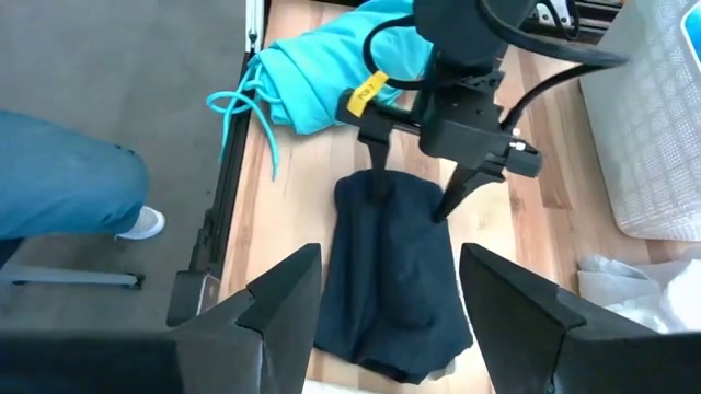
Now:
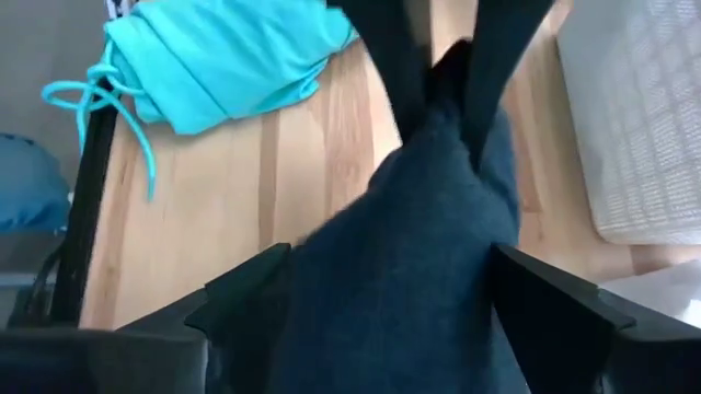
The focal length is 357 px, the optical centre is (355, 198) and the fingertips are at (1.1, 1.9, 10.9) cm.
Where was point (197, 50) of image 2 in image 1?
[318, 71]
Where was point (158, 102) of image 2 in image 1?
[287, 107]
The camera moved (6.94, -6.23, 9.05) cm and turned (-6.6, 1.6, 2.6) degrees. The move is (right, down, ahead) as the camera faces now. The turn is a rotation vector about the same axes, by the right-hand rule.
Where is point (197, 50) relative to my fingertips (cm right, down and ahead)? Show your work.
Match in image 1: (318, 71)
Lens distortion: small
With the camera's turn undone = (318, 71) rotated by (6.6, -1.6, -2.6) degrees = (299, 24)
Shift in x = 299 − 197 = 102 px
Pixels from centre = 299 − 355 = -56 px
Depth = (focal length × move right − pixels from centre × move ahead) / shift = (357 × 6.94 − (-56) × 9.05) / 102 = (2477.58 − (-506.8)) / 102 = 2984.38 / 102 = 29.3 cm
Right of the camera ≈ -13.1 cm
Down from the camera ≈ -12.3 cm
Offset = (right, down, depth) − fingertips = (-13.1, -12.3, 29.3) − (1.1, 1.9, 10.9) = (-14.2, -14.2, 18.4) cm
Between the fingers? no
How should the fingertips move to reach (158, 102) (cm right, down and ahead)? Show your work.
Match in image 1: (287, 107)
Lens distortion: small
With the camera's turn undone = (287, 107) rotated by (6.6, -1.6, -2.6) degrees = (269, 65)
Shift in x = 269 − 158 = 111 px
Pixels from centre = 269 − 355 = -86 px
Depth = (focal length × move right − pixels from centre × move ahead) / shift = (357 × 6.94 − (-86) × 9.05) / 111 = (2477.58 − (-778.3)) / 111 = 3255.88 / 111 = 29.3 cm
Right of the camera ≈ -16.4 cm
Down from the camera ≈ -8.0 cm
Offset = (right, down, depth) − fingertips = (-16.4, -8.0, 29.3) − (1.1, 1.9, 10.9) = (-17.5, -9.9, 18.4) cm
Between the fingers? no
